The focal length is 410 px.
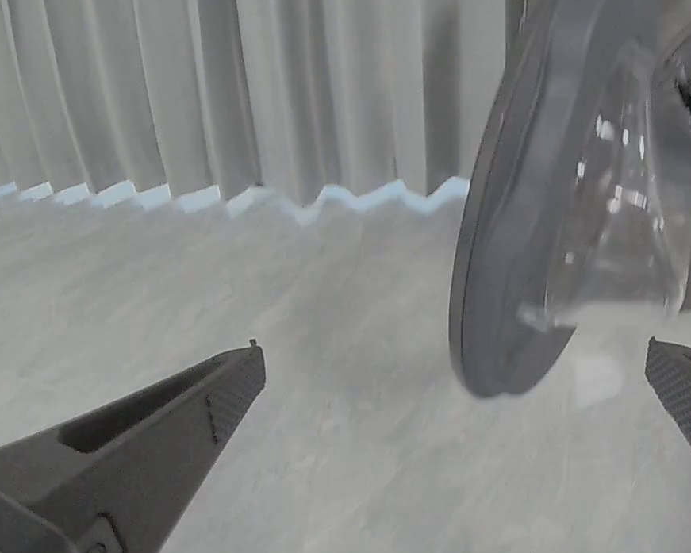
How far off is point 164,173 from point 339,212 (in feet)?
2.036

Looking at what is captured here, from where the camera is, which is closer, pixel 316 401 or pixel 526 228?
pixel 526 228

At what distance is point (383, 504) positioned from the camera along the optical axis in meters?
0.619

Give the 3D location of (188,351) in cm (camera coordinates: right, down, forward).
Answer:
(-32.8, 16.6, 89.2)

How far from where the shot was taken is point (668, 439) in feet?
1.845

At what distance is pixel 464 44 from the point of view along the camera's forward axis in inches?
36.04

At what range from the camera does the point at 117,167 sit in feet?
4.529

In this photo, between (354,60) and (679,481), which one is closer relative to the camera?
(679,481)

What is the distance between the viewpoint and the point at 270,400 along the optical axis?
78.6 cm

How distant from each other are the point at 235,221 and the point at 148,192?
420 millimetres

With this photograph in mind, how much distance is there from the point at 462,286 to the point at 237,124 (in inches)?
44.12

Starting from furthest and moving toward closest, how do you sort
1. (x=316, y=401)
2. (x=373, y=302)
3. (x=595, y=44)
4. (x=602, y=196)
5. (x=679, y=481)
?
1. (x=373, y=302)
2. (x=316, y=401)
3. (x=679, y=481)
4. (x=602, y=196)
5. (x=595, y=44)

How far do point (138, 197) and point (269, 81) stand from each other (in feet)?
2.314

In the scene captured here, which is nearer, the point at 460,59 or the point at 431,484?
the point at 431,484

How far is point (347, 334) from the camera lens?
2.878 feet

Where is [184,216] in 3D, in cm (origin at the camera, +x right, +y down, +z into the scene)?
(-51.1, -16.5, 129.8)

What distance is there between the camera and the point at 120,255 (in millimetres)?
1169

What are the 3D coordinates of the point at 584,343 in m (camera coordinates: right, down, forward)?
(0.459, 0.158, 0.750)

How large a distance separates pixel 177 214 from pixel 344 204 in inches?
21.26

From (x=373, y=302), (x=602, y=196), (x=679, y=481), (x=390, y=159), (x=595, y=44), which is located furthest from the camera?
(x=390, y=159)

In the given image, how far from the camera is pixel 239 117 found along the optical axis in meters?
1.177

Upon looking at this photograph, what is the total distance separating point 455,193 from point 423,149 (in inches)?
7.85

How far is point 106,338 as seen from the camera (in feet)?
3.079
